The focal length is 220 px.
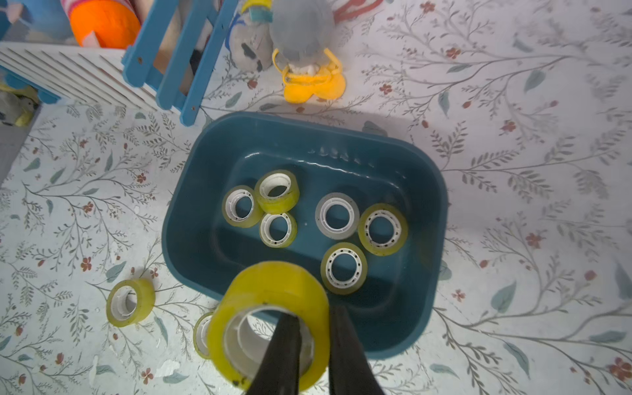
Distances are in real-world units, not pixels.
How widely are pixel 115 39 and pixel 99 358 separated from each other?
0.350 metres

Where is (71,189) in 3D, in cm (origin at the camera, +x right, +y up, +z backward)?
(-36.8, 0.5, -33.6)

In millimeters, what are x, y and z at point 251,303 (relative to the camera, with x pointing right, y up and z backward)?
(-23, -38, -81)

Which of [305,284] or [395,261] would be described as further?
[395,261]

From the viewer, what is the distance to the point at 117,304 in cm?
26.4

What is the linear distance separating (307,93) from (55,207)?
41.0cm

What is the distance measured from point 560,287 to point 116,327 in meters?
0.480

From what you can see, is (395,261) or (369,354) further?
(395,261)

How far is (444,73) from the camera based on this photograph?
0.888ft

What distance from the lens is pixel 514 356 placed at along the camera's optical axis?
19.7 centimetres

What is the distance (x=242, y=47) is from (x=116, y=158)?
0.248m

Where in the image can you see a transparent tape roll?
(270, 290)

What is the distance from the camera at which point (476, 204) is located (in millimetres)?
231

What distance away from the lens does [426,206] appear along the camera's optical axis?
0.202 meters

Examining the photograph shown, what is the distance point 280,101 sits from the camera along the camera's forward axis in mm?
305

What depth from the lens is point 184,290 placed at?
0.878 feet

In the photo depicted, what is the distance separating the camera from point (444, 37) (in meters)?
0.282

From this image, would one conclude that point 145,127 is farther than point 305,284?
Yes
